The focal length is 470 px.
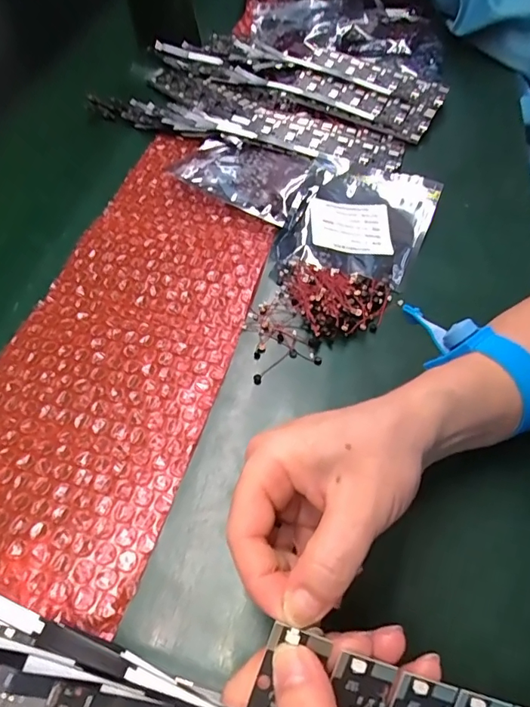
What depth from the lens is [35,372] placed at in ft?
0.947

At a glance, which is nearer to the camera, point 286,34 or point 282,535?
point 282,535

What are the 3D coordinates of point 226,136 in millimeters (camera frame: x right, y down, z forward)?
(-34, -195, 424)

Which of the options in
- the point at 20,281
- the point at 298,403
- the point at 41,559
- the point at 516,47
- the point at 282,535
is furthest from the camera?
the point at 516,47

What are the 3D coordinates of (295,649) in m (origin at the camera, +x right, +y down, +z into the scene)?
(0.010, 0.093, 0.148)

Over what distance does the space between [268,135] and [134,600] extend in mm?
362

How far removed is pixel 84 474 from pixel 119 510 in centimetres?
2.9

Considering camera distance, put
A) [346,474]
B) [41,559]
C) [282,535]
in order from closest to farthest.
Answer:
[346,474] → [282,535] → [41,559]

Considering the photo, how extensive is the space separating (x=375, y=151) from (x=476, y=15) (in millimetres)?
222

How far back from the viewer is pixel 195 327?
0.310m

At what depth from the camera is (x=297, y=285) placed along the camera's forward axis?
1.046 feet

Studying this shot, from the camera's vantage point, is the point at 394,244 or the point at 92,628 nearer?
the point at 92,628

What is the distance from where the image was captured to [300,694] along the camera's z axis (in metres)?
0.137

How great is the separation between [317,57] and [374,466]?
0.455 m

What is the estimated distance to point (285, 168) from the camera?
384 millimetres

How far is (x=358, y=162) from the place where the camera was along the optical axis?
0.390 metres

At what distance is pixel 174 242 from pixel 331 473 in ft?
0.785

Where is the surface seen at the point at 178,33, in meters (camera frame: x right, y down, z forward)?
(-0.091, -0.336, 0.498)

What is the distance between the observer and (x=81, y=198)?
1.289 ft

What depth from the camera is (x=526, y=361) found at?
219 millimetres

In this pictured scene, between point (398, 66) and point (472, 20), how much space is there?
10.3 centimetres

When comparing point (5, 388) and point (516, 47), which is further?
point (516, 47)

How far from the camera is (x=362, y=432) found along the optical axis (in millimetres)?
171
